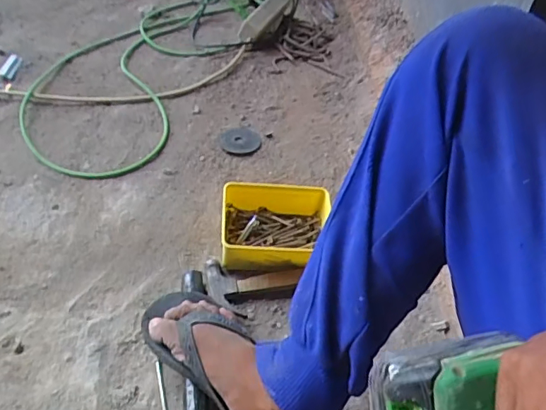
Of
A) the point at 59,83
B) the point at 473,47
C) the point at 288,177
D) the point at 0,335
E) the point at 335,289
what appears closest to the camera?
the point at 473,47

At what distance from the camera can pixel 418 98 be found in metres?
0.424

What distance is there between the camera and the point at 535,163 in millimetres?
373

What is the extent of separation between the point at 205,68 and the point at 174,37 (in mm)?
116

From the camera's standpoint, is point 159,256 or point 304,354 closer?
point 304,354

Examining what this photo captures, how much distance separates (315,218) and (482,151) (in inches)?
14.63

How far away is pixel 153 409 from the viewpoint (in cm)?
57.9

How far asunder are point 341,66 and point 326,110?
15.7 centimetres

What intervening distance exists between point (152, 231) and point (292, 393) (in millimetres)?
357

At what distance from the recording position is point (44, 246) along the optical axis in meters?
0.717

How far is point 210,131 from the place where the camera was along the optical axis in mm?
886

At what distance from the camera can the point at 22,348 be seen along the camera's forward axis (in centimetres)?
62.0

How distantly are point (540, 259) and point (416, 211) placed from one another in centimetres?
10.0

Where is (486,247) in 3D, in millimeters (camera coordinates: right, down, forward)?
(165, 33, 388)

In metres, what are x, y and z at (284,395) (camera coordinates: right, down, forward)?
(0.011, 0.187, 0.485)

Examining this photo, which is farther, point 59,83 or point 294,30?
point 294,30

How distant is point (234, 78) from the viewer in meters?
1.009

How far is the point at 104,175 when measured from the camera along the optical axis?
81.5cm

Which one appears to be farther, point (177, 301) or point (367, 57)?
point (367, 57)

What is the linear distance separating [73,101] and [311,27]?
569mm

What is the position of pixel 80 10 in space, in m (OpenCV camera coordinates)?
(-0.438, -0.441, 1.109)

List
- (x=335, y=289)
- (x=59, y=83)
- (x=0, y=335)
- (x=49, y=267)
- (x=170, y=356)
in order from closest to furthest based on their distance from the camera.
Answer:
(x=335, y=289) → (x=170, y=356) → (x=0, y=335) → (x=49, y=267) → (x=59, y=83)

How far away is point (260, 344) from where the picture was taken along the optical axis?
539mm
